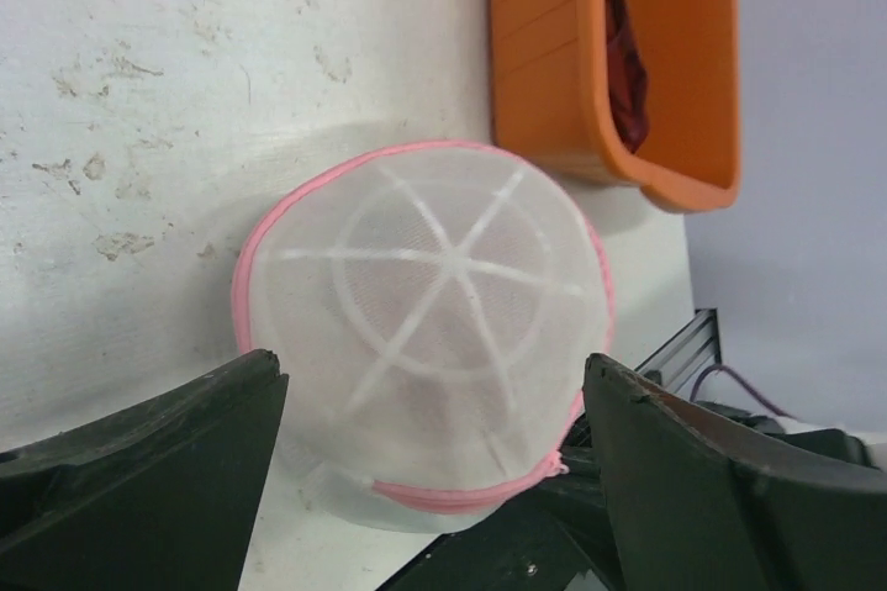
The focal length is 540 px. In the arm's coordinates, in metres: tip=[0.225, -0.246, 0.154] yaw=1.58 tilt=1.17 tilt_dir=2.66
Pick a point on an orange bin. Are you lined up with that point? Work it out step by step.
Orange bin: at (554, 127)
Going straight down, the gripper lands at: (318, 355)
Offset right in the image: about 0.186 m
Offset up in the image: about 0.142 m
Image right, in the arm's axes = (cos(yaw), sin(yaw)) = (cos(1.58), sin(1.58)) = (-0.009, 1.000)
Image up, in the arm's axes = (-sin(yaw), cos(yaw)) = (-1.000, -0.009)
Move = offset right * image right + offset up * image up = 0.186 * (-0.009, 1.000) + 0.142 * (-1.000, -0.009) = (-0.144, 0.185) m
Goal = tip + move = (0.225, -0.246) + (-0.144, 0.185) = (0.081, -0.061) m
Distance to move = sqrt((-0.144)^2 + 0.185^2) = 0.234 m
Lined up (within 0.02 m)? 0.234 >= 0.02, so no
